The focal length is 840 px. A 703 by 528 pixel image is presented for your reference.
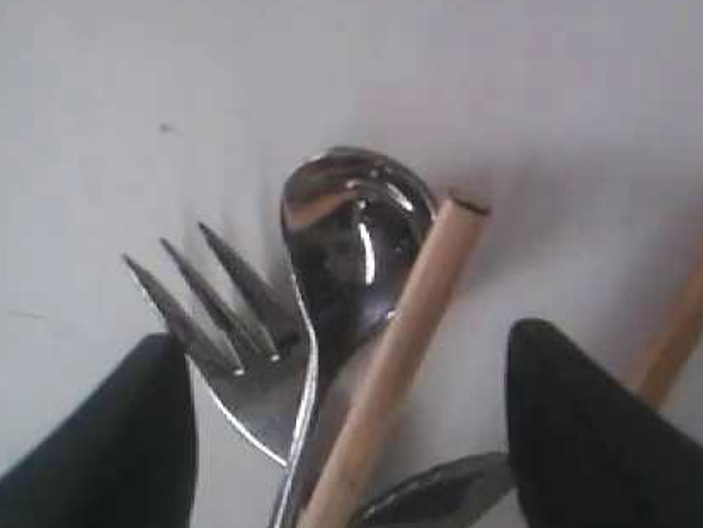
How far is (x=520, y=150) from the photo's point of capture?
0.472 ft

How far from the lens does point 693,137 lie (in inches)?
5.44

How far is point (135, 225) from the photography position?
0.527 ft

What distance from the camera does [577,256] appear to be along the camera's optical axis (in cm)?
14.5

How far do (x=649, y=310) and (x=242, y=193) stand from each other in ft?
0.24

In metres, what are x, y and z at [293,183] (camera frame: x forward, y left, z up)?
(0.142, 0.010, 0.014)

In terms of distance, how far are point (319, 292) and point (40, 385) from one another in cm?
6.8

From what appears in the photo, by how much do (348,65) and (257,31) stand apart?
0.02 meters

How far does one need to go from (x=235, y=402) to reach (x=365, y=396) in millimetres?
33

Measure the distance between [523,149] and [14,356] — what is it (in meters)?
0.11

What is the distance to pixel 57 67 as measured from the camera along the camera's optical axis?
0.515ft

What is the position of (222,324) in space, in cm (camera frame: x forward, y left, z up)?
(15.9, 2.5, -1.1)

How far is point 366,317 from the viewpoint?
0.468 feet

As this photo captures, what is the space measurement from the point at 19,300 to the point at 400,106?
86mm

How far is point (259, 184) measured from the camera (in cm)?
15.4

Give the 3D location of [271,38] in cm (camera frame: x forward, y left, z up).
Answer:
(14.8, 1.4, 4.0)

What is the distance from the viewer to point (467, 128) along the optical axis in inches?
5.71

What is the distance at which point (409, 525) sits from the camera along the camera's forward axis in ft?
0.50
